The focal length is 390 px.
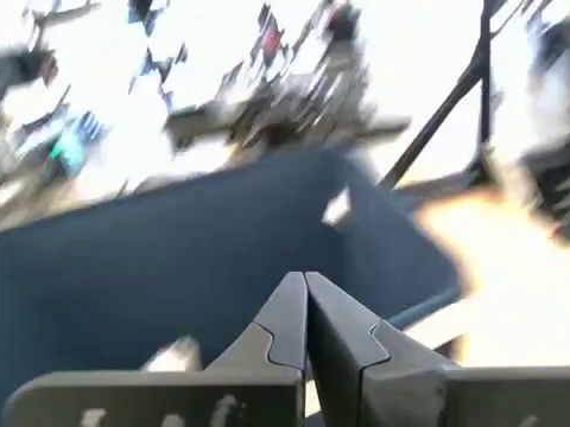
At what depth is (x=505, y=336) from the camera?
47.1 centimetres

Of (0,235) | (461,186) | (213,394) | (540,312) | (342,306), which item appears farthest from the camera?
(461,186)

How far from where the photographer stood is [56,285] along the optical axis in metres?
0.408

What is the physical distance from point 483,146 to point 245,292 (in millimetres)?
550

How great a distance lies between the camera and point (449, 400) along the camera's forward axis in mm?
37

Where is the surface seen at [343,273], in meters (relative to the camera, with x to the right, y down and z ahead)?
(0.068, 0.070, 0.453)

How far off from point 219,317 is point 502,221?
1.657ft

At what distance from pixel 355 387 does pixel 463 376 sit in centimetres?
3.0

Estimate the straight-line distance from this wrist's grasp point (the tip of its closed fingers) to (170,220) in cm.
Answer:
32.9

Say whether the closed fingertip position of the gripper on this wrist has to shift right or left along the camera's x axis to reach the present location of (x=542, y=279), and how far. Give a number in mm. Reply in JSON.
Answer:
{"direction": "right", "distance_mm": 345}

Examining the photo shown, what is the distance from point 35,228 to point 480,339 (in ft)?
1.711

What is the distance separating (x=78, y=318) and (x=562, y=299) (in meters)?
0.595

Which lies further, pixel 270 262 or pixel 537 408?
pixel 270 262

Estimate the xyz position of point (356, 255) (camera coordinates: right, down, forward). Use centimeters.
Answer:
(7.4, 4.4, 40.4)

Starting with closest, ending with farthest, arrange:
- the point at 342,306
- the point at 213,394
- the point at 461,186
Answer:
the point at 213,394 < the point at 342,306 < the point at 461,186

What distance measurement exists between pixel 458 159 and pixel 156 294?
0.635 meters

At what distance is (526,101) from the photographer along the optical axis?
814 mm

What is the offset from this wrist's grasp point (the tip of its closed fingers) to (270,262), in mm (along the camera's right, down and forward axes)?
(-22, 37, 339)

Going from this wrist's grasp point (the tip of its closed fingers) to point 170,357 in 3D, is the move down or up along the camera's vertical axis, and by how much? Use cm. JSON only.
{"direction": "down", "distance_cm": 15.7}

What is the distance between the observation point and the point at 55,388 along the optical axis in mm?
34

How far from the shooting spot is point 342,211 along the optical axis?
0.422 metres

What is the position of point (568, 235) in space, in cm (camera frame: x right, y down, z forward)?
(43.0, 3.4, 60.2)

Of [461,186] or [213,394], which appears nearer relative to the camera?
[213,394]

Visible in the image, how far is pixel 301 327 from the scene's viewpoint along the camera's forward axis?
72 millimetres

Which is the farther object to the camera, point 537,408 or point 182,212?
point 182,212

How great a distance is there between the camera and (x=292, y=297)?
0.087m

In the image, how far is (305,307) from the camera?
82 mm
